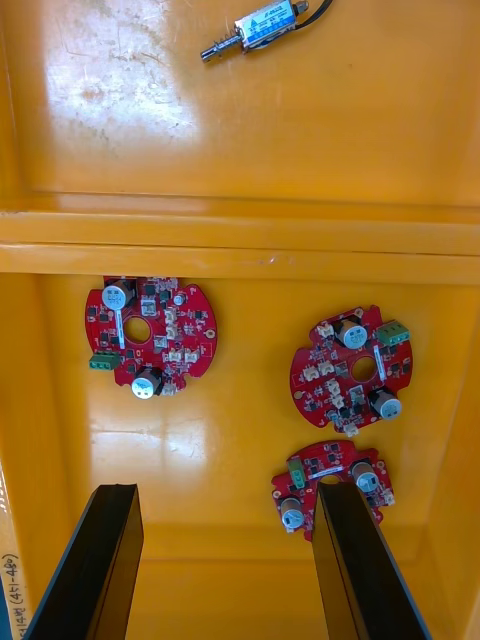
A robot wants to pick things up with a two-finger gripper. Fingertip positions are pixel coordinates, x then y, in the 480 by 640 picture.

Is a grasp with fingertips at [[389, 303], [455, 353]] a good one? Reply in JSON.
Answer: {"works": false, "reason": "slips"}

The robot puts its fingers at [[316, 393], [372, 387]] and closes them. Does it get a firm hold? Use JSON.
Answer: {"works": false, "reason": "too_narrow"}

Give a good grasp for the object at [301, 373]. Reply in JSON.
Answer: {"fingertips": [[283, 402], [406, 377]]}

